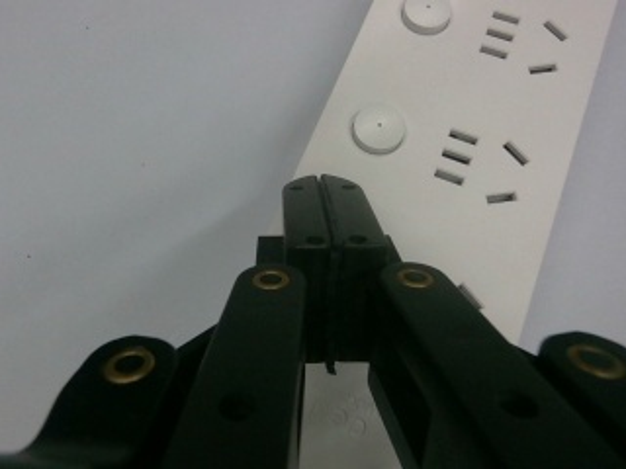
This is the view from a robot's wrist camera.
- The white plastic power strip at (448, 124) lands on which side, right or left, if the image is flipped top-to-bottom?
- Right.
- To blur out the white plastic power strip for privacy, which half of the image should I blur, left or right?
- Right.
